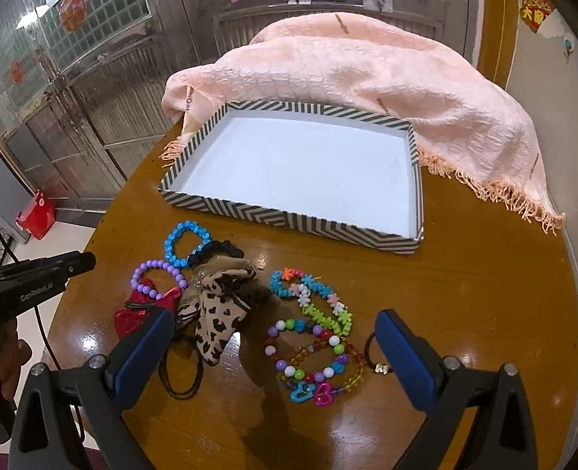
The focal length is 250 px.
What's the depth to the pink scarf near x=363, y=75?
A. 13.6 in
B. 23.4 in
A
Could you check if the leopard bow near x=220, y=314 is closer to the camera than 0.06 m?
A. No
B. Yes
A
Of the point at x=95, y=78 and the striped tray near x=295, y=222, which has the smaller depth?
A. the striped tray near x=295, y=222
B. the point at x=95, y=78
A
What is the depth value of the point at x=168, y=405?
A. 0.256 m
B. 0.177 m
B
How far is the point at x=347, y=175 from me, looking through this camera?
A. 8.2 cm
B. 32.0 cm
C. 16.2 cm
B
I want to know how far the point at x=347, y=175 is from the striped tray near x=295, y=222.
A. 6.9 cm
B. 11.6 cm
B
